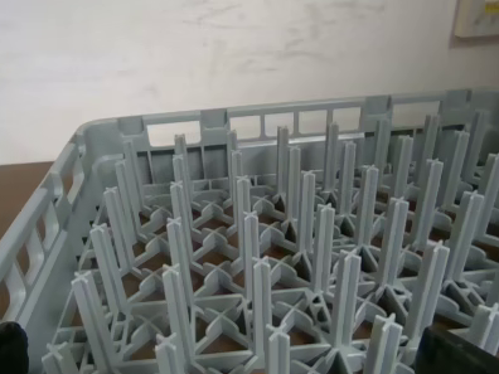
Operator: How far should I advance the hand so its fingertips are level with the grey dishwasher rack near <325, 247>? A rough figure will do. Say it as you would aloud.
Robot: Nineteen centimetres
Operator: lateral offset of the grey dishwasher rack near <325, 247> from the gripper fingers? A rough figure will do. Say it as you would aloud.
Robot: Right by eight centimetres
